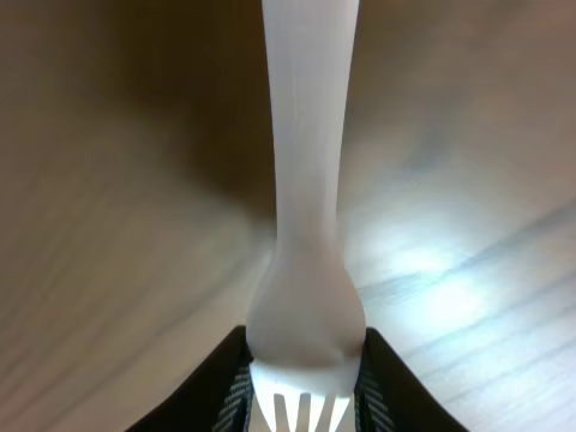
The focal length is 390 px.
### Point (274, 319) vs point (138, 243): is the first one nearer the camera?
Yes.

